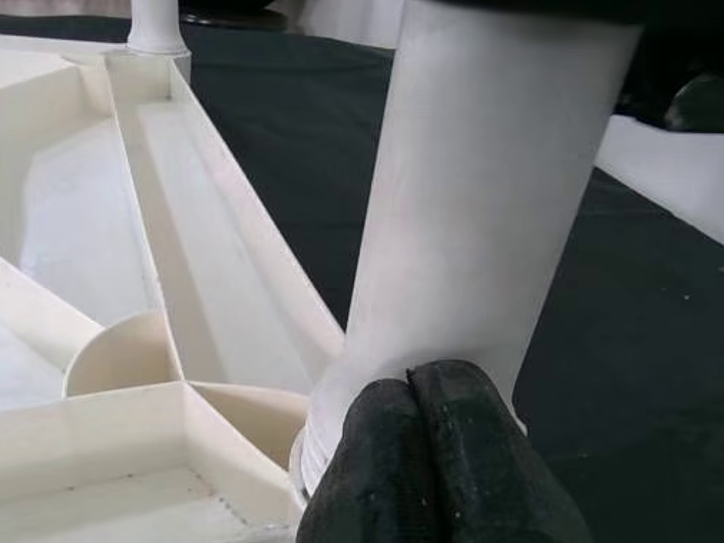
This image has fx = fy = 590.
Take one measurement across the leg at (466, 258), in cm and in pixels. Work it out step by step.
True size ≈ 3.2 cm
Edges: (363, 234), (551, 279)
Size in pixels = √((551 - 363)² + (279 - 234)²) = 193 px
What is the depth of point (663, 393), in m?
0.25
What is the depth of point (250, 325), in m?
0.21
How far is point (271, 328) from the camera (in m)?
0.21
